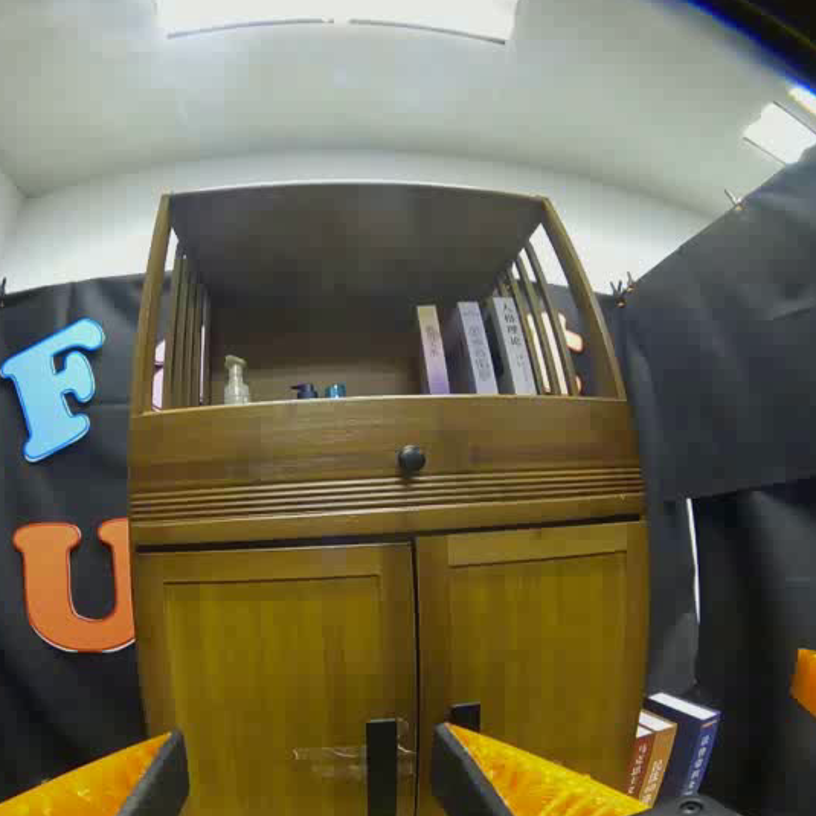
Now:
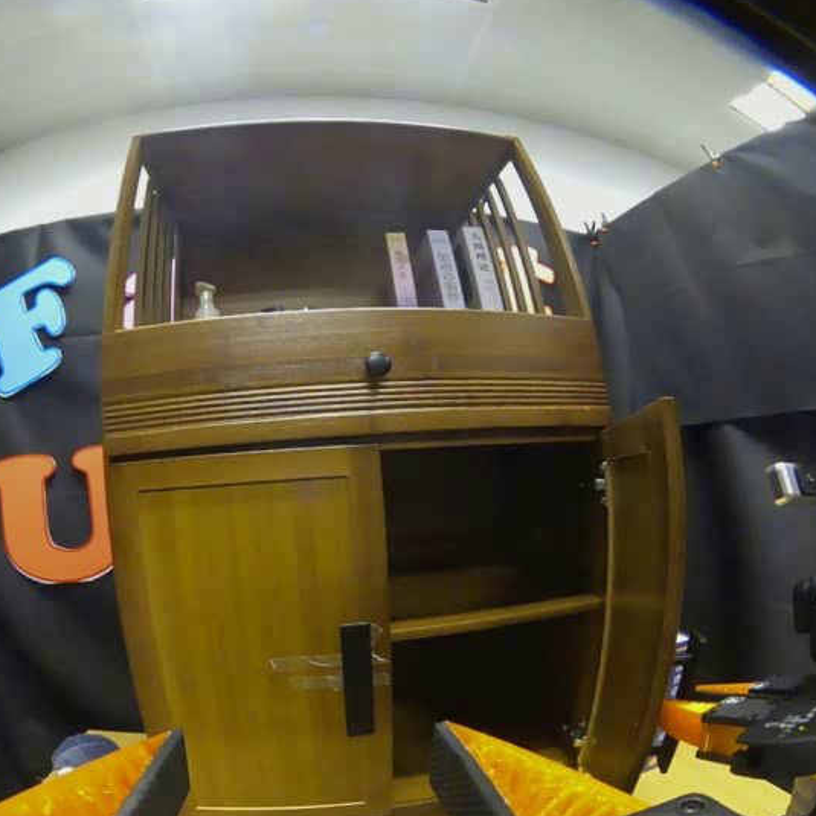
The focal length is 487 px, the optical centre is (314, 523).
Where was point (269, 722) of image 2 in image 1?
[290, 809]
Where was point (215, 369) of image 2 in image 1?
[246, 461]
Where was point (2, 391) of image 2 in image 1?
[29, 455]
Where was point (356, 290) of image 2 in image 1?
[386, 366]
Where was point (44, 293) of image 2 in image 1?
[74, 356]
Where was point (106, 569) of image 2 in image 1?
[128, 642]
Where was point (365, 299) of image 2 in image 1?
[396, 377]
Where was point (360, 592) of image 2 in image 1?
[388, 689]
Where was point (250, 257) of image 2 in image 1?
[280, 326]
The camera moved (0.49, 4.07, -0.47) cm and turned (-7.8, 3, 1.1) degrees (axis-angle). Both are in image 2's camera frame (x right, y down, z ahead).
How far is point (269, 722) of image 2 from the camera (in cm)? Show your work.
Match in image 1: (290, 809)
Lens distortion: too large to triangulate
Estimated depth: about 47.7 cm
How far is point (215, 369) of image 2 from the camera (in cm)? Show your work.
Match in image 1: (246, 461)
Lens distortion: too large to triangulate
Estimated depth: about 43.2 cm
